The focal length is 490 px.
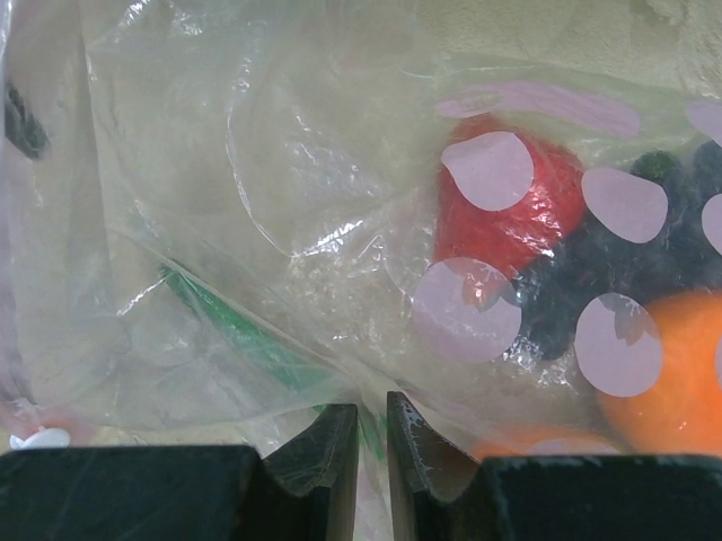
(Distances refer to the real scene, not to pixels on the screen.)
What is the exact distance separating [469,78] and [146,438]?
0.22 metres

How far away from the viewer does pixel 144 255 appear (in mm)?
228

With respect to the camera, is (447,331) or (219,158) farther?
(219,158)

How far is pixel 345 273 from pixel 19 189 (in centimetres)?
15.7

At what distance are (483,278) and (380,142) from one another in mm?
106

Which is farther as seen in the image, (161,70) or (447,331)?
(161,70)

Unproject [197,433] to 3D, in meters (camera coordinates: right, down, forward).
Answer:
(-0.072, 0.073, 0.219)

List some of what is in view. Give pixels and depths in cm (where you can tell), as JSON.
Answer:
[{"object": "long green pod", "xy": [237, 327], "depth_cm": 21.4}, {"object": "red pepper", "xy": [511, 203], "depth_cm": 14.0}, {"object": "orange fruit", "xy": [705, 361]}]

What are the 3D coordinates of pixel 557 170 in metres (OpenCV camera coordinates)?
(0.058, -0.029, 0.142)

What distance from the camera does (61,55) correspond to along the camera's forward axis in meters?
0.23

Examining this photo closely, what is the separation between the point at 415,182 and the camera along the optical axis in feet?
0.70

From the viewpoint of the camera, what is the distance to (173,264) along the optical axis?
223 mm

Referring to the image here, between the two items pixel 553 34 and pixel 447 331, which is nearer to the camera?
pixel 447 331

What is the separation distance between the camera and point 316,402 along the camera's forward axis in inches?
8.12

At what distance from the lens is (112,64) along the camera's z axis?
0.763 feet

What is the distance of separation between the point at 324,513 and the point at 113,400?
194mm

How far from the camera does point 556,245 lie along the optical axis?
14.1cm

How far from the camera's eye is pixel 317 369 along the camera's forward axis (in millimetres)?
203
